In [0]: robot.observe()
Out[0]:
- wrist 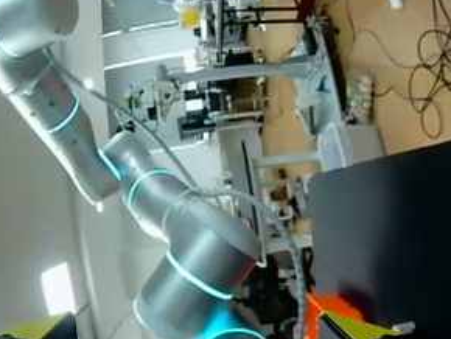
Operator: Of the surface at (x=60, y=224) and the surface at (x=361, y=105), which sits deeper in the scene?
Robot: the surface at (x=60, y=224)
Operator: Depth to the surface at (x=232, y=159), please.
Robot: 5.01 meters
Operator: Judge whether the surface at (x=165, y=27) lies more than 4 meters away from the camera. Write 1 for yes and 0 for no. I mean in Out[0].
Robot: 1
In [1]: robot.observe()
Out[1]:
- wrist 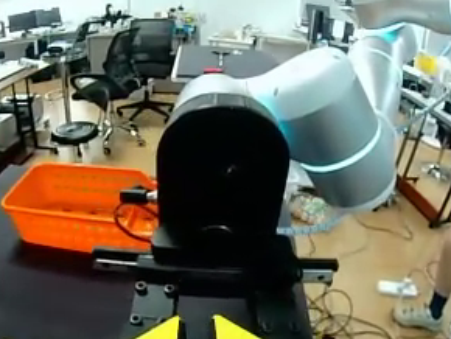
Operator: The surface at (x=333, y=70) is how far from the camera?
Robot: 0.27 meters
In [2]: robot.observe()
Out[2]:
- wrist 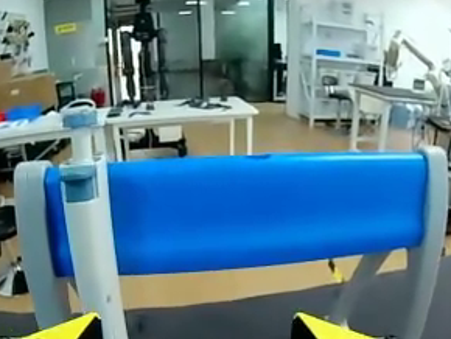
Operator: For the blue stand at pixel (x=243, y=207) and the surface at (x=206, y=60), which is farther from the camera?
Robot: the surface at (x=206, y=60)
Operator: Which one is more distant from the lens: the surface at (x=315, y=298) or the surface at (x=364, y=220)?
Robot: the surface at (x=315, y=298)
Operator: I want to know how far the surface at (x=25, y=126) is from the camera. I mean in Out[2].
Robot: 1.54 meters
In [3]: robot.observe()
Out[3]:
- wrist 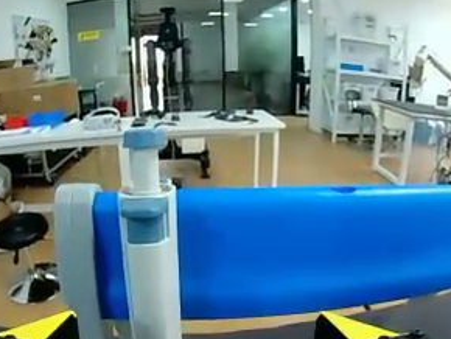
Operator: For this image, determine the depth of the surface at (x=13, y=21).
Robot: 3.09 meters
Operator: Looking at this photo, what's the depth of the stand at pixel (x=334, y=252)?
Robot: 0.17 meters
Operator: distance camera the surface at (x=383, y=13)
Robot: 4.07 meters
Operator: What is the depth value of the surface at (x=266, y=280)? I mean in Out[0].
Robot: 3.10 meters
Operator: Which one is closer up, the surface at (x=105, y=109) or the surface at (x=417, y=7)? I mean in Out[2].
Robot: the surface at (x=105, y=109)
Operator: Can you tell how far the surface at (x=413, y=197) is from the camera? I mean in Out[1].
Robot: 2.27 meters
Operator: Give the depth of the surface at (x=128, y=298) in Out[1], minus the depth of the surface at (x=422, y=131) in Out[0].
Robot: -0.87 meters
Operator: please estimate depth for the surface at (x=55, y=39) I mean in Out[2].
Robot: 4.91 meters
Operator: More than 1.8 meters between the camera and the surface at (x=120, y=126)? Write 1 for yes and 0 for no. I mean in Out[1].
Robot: 1
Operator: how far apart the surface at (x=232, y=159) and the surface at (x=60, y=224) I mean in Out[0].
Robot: 2.70 meters
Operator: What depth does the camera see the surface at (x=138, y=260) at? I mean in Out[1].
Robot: 0.17 meters
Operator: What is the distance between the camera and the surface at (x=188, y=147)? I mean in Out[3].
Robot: 3.11 meters
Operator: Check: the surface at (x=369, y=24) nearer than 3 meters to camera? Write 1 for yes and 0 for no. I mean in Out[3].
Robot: 0
